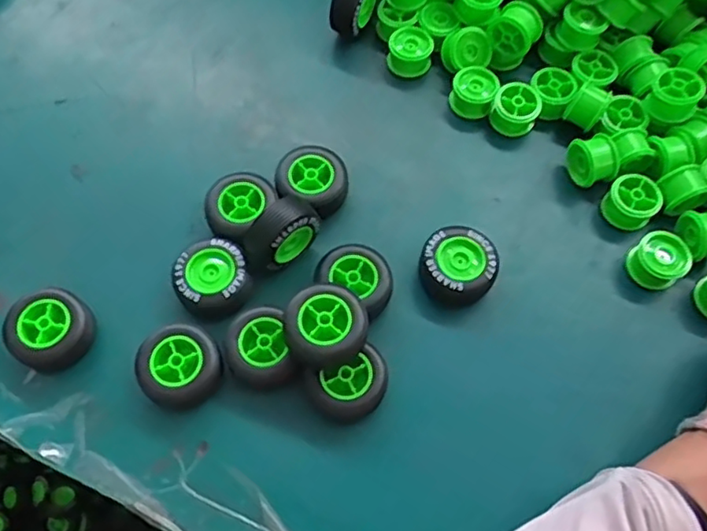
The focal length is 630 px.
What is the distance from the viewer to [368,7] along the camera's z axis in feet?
1.568

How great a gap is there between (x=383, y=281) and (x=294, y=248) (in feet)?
0.202

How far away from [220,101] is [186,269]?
0.145m

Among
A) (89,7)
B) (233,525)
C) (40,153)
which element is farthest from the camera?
(89,7)

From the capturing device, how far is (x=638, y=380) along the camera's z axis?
39.8cm

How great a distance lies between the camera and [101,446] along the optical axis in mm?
373

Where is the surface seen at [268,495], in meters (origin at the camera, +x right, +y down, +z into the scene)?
(-0.049, 0.133, 0.362)

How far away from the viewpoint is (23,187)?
1.436 feet

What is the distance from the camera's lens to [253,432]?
380 mm

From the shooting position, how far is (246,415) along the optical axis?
38.3 centimetres

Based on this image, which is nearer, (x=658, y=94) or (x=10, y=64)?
(x=658, y=94)

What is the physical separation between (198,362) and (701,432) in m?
0.283

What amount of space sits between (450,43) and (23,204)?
32.1cm

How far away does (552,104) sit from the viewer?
1.472 feet

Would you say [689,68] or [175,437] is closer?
[175,437]

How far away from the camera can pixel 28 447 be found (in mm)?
369

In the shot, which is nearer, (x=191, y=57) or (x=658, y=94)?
(x=658, y=94)

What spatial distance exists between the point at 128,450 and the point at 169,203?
0.169 m

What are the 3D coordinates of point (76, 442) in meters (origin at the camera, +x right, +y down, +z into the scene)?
(-0.164, 0.105, 0.373)

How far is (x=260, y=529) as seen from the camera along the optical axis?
0.355 m

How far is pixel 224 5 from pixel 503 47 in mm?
227

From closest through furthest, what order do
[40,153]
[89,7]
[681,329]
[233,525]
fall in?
[233,525]
[681,329]
[40,153]
[89,7]

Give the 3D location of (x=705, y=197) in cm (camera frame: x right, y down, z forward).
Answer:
(23.5, -4.6, 42.0)
